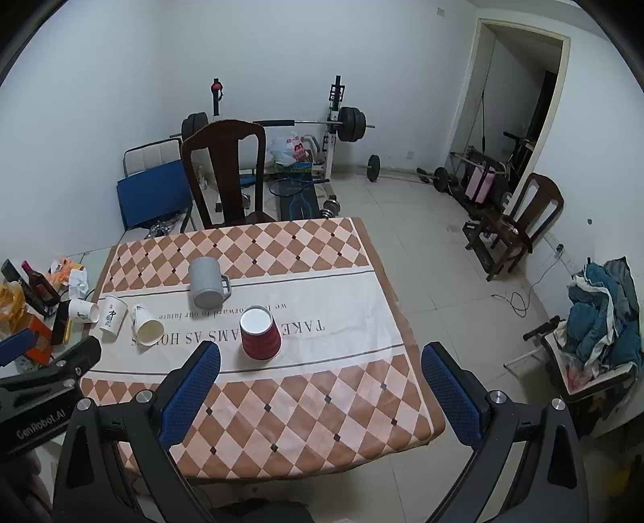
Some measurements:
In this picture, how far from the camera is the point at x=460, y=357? Approximately 125.0cm.
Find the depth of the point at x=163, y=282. Looks like 58.8cm.
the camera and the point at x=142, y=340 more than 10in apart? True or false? true
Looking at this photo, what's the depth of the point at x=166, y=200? 116.6cm, roughly.
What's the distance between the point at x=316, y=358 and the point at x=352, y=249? ~34.8cm
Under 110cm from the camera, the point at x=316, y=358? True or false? true
